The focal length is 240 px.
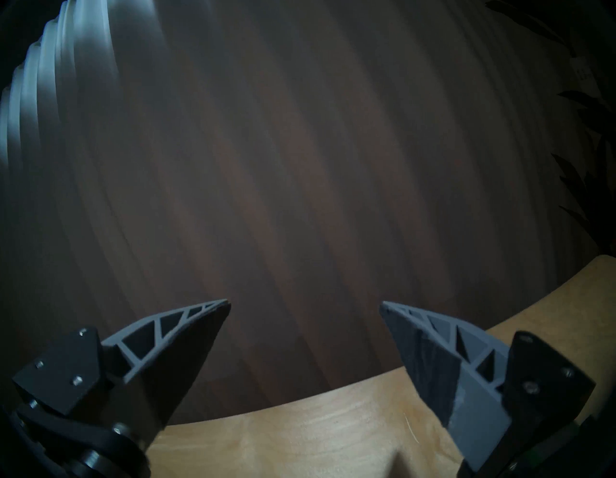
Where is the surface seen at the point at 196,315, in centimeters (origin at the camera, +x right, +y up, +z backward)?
(-4.0, -2.9, -8.3)

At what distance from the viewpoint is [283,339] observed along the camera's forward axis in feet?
2.737

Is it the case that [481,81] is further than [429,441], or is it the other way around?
[481,81]

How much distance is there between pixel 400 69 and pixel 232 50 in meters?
0.522

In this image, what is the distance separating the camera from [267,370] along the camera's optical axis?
86.2 centimetres

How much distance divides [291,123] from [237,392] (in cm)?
102.3

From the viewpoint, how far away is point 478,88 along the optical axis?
0.600 metres

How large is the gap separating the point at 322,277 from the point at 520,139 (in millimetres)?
787

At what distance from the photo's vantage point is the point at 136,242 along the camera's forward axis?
79.7 centimetres

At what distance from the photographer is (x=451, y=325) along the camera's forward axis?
0.247 feet

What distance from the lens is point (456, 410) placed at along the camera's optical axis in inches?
2.30

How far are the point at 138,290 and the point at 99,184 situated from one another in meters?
0.431

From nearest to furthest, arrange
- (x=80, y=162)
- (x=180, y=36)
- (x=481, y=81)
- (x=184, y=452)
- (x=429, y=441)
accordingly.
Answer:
(x=429, y=441) < (x=184, y=452) < (x=481, y=81) < (x=180, y=36) < (x=80, y=162)

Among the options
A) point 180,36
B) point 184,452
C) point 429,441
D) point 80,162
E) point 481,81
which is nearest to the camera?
point 429,441

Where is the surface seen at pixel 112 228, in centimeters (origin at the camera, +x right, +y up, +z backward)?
(-72.4, 3.0, -79.5)

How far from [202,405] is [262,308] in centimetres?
56.5

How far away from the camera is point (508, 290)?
0.732 m

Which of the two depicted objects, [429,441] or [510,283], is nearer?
[429,441]

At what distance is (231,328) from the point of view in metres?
0.837

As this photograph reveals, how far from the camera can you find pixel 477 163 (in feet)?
2.131

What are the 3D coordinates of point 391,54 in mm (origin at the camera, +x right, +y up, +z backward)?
(257, 536, -614)

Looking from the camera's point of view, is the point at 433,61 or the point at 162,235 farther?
the point at 162,235

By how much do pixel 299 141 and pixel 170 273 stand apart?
63.9 cm
